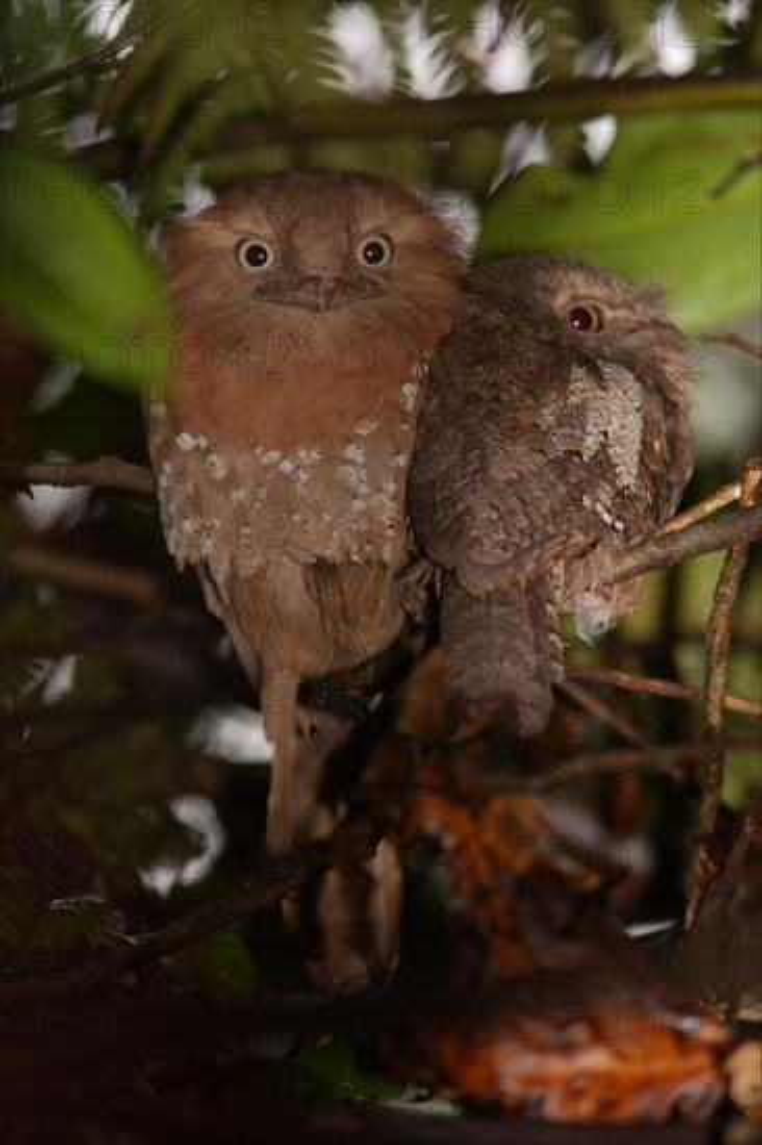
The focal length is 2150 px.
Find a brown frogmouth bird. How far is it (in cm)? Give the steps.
Pixel: (305, 471)
Opposite edges: (298, 171), (323, 983)
Span in pixels = √((323 - 298)² + (983 - 171)²) = 812 px
Physical span ≈ 22.0 cm
Distance = focal length × physical span / span in pixels = 2150 × 22.0 / 812 = 58.3 cm
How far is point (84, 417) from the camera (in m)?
0.705
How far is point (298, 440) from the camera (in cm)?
56.7
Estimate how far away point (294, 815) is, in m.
0.616
